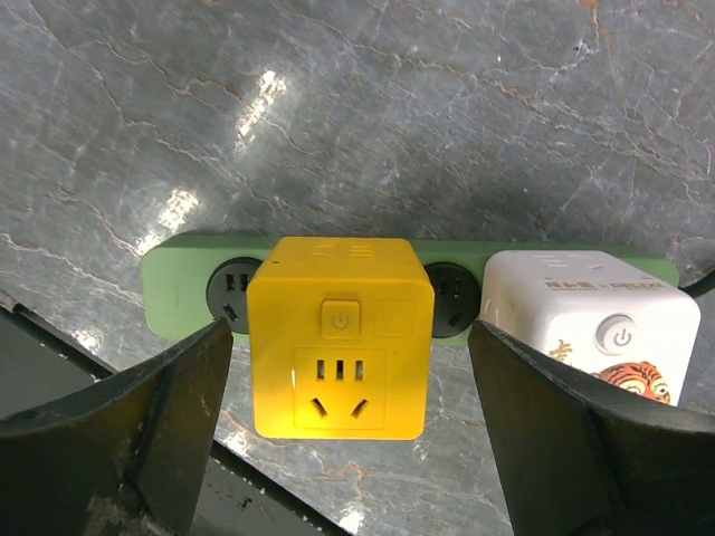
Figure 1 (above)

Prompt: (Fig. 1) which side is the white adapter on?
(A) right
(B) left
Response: A

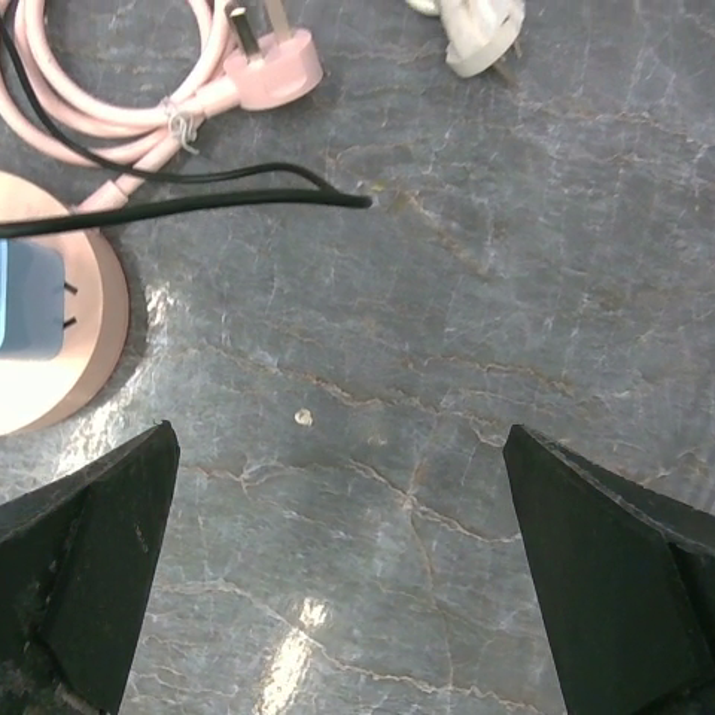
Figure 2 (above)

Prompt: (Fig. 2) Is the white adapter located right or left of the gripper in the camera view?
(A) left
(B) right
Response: B

